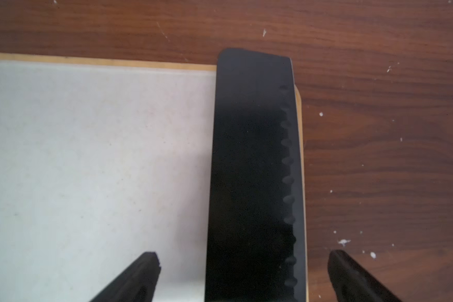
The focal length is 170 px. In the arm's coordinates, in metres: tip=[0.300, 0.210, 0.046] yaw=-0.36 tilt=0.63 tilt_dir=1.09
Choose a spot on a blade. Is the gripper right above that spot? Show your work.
Blade: pixel (251, 161)
Where the gripper would land: (234, 242)
Gap right in the picture ≈ 0.012 m
Gap up in the picture ≈ 0.050 m
Picture right, in the arm's axes = (cos(yaw), sin(yaw)) = (cos(-0.36), sin(-0.36)) = (0.936, -0.352)
Picture up, in the arm's axes = (-sin(yaw), cos(yaw)) = (0.352, 0.936)
Move = gap right * picture right + gap up * picture up = 0.012 * (0.936, -0.352) + 0.050 * (0.352, 0.936) = (0.029, 0.043) m
New position = tip + move = (0.300, 0.210) + (0.029, 0.043) = (0.329, 0.253) m
Length of the move = sqrt(0.029^2 + 0.043^2) = 0.052 m
Lined up (within 0.02 m)? 0.052 >= 0.02, so no
